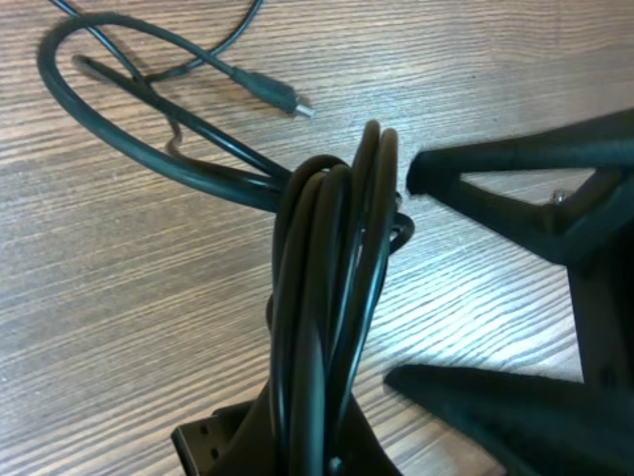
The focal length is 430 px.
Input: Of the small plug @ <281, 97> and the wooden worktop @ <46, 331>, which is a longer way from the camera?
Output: Looks like the small plug.
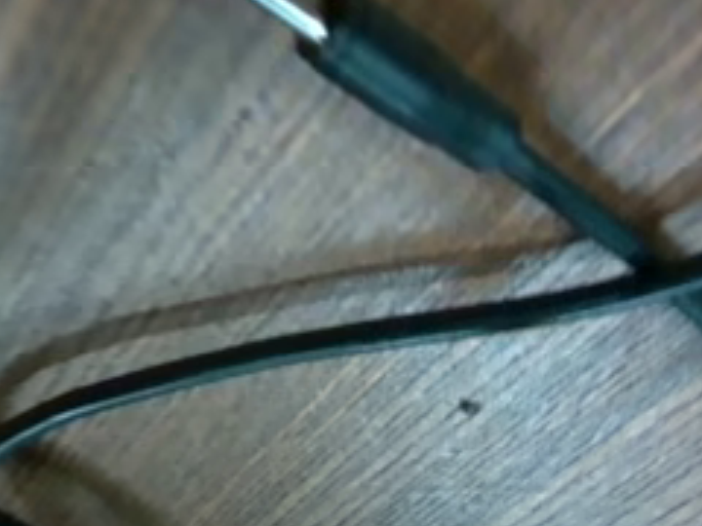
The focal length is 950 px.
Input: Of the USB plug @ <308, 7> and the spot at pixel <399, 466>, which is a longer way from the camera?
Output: Looks like the spot at pixel <399, 466>.
